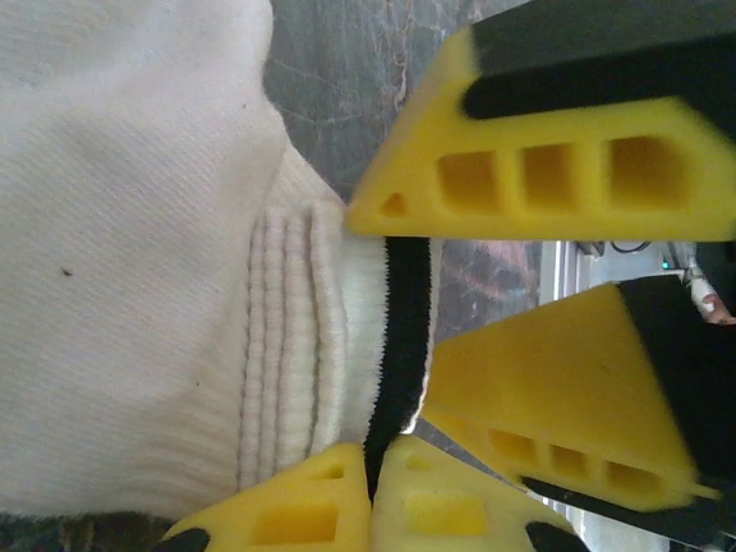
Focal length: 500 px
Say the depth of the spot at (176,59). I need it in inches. 3.1 inches.
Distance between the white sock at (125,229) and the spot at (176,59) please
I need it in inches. 1.1 inches.
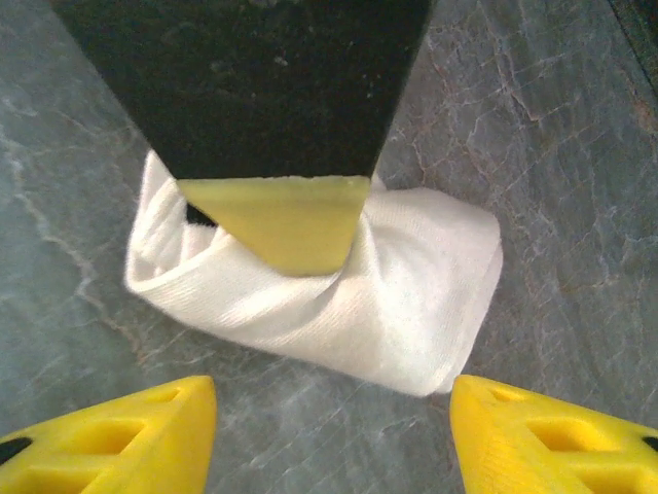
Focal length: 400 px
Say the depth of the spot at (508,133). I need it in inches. 6.6 inches.
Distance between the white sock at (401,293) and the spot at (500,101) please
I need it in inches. 4.2 inches.
